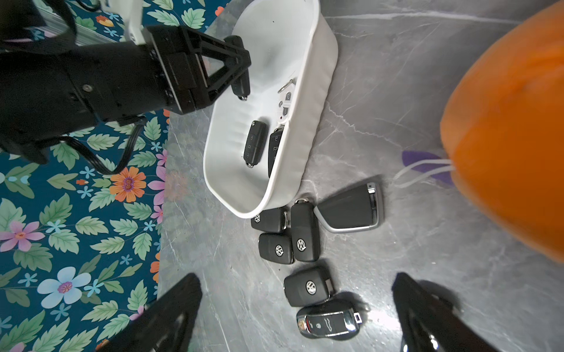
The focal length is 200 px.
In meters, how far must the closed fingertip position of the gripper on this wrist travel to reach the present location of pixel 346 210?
0.12

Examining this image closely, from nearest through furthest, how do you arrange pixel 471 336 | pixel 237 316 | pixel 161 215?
pixel 471 336, pixel 237 316, pixel 161 215

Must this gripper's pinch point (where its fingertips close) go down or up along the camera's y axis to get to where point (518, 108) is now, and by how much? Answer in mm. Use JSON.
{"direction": "up", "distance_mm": 73}

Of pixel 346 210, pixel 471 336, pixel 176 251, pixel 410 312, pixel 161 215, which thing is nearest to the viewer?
pixel 471 336

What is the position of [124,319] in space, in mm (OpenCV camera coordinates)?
(-502, 420, 602)

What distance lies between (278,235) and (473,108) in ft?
0.72

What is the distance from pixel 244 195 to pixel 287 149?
0.380ft

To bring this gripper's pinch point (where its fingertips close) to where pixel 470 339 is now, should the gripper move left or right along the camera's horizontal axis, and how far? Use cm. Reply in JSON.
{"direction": "right", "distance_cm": 5.4}

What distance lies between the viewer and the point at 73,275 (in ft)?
1.74

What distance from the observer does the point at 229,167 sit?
12.50 inches

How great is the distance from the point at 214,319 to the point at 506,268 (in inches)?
16.14

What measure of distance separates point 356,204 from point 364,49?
15.9 centimetres

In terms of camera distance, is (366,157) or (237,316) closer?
(366,157)

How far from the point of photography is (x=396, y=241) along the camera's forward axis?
0.18m

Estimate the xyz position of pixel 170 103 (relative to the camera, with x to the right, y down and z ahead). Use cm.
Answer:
(-10.5, -5.6, 17.5)

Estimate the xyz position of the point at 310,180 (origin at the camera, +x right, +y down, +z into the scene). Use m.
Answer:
(0.027, 0.010, 0.250)

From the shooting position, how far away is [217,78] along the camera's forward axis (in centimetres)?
19.0

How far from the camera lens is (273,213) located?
264 millimetres

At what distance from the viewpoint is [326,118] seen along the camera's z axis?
24.1 centimetres

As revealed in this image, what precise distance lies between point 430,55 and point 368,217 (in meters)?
0.15

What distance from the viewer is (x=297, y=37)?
267mm

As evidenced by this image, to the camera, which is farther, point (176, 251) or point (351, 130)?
point (176, 251)

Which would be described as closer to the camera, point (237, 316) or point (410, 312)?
point (410, 312)

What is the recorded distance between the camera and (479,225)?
0.15m

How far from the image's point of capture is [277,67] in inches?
11.67

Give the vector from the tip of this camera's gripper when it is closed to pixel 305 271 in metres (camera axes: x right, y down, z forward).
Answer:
(0.018, 0.054, 0.129)

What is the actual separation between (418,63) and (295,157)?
0.463 ft
